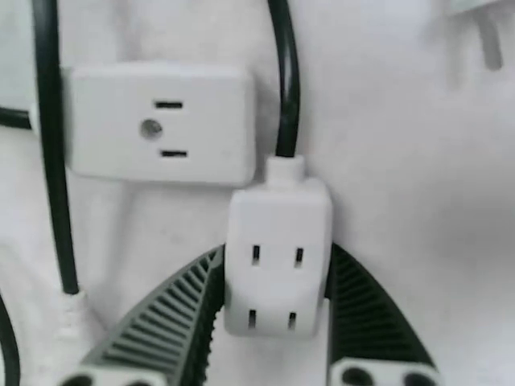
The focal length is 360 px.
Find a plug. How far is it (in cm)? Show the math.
Location: (278, 248)
Endpoints: (277, 335), (280, 157)
Apparent size = sqrt((280 - 277)^2 + (335 - 157)^2) = 178 px
Real size ≈ 5.3 cm
Distance from the camera = focal length * real size / apparent size = 360 * 5.3 / 178 = 10.7 cm
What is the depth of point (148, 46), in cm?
10.3
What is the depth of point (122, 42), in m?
0.103
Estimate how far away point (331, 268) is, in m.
0.108
